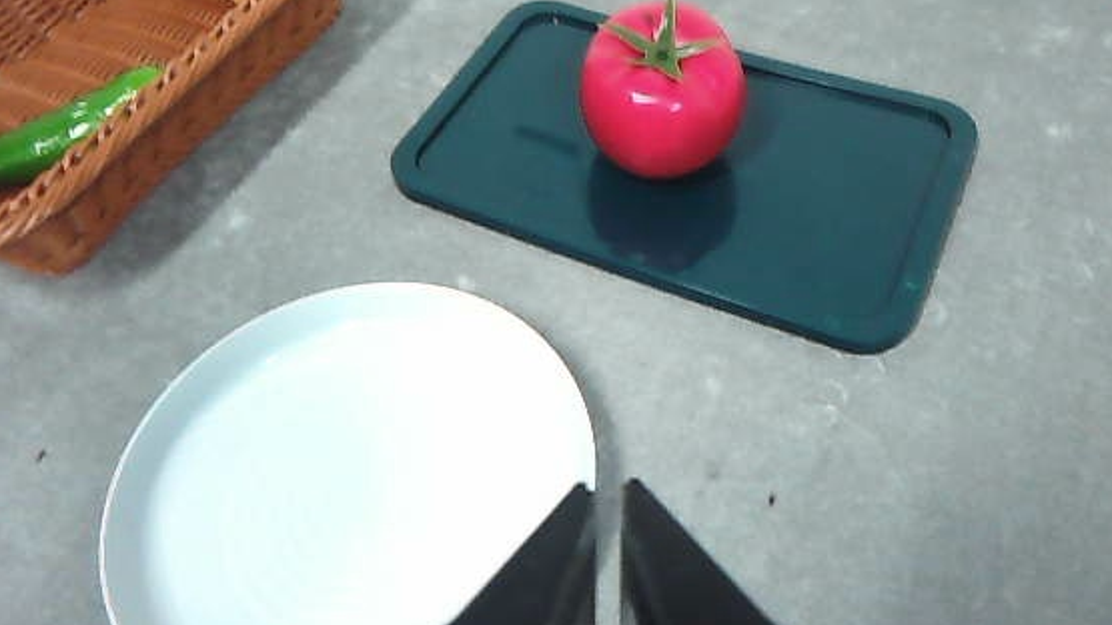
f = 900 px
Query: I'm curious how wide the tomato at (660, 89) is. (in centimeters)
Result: 7.6 centimeters
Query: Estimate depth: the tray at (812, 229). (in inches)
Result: 16.8 inches
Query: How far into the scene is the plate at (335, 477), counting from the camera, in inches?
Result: 14.2 inches
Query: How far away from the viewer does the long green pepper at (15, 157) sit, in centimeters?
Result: 43.8 centimeters
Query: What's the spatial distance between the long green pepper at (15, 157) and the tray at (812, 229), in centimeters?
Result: 38.4 centimeters
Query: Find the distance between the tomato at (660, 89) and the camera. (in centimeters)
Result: 39.8 centimeters
